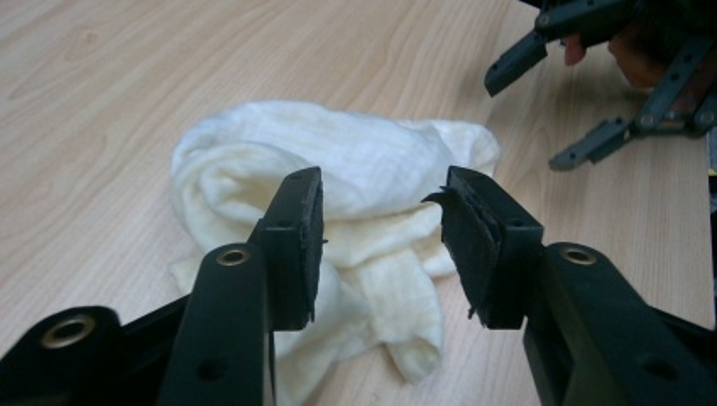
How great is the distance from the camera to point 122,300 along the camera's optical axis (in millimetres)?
169

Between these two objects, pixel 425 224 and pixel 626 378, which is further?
pixel 425 224

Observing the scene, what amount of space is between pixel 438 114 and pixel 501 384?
6.58 inches

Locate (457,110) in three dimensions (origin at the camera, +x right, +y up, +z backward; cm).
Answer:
(6.8, 6.4, -25.5)

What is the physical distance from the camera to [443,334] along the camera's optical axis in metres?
0.181

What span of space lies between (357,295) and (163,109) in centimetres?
16.4

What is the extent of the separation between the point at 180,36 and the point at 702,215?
0.373 m

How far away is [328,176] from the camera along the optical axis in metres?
0.173

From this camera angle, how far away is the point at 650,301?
0.205m

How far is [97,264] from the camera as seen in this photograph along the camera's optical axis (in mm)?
175

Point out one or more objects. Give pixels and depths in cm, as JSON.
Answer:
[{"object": "cloth", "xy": [339, 153], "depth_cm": 18.0}]

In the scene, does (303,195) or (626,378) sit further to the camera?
(303,195)

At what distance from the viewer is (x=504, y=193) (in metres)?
0.088

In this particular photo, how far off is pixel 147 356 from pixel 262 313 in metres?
0.023

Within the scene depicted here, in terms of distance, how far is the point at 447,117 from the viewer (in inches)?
9.86

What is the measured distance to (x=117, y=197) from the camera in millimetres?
192

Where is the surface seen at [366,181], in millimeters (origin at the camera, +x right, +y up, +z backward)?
(3, 10, -173)

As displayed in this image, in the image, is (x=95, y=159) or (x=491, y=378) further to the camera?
(x=95, y=159)
